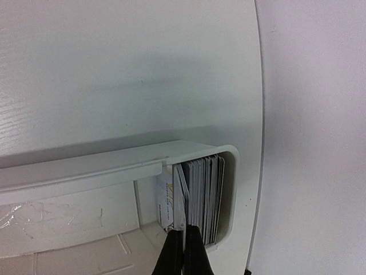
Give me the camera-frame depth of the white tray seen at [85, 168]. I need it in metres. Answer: The white tray seen at [85, 168] sits 0.106 m from the camera.
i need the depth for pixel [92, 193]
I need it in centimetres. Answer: The distance between the lens and pixel [92, 193] is 15.2 cm.
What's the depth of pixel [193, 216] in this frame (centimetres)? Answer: The camera sees pixel [193, 216] at a depth of 14.2 cm.
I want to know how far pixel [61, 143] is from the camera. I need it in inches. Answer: Pixel [61, 143] lies at roughly 5.4 in from the camera.
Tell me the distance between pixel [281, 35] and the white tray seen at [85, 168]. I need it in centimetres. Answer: In the real scene, pixel [281, 35] and the white tray seen at [85, 168] are separated by 29.0 cm, point to point.
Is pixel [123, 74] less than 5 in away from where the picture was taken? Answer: no
